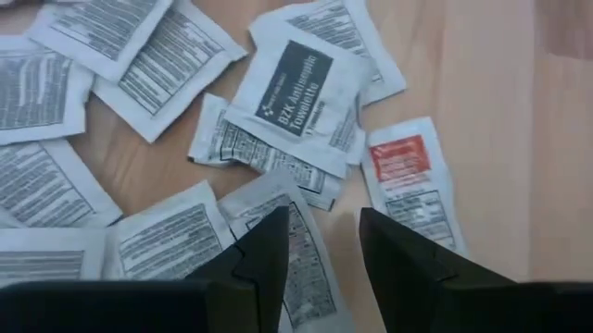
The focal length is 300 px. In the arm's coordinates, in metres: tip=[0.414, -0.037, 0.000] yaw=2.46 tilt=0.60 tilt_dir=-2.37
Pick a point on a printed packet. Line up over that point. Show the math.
Printed packet: at (298, 242)
Spot straight below the gripper: (321, 219)
Gap right in the image ≈ -0.009 m
Gap up in the image ≈ -0.009 m
Image right, in the arm's axes = (cos(yaw), sin(yaw)) = (cos(2.46), sin(2.46)) = (-0.777, 0.630)
Image up, in the arm's axes = (-sin(yaw), cos(yaw)) = (-0.630, -0.777)
Move = gap right * image right + gap up * image up = -0.009 * (-0.777, 0.630) + (-0.009) * (-0.630, -0.777) = (0.013, 0.001) m
Target = tip + move = (0.414, -0.037) + (0.013, 0.001) = (0.427, -0.036) m
Length of the move = sqrt(0.013^2 + 0.001^2) = 0.013 m
Lined up before moving (within 0.02 m)? 0.013 < 0.02, so yes
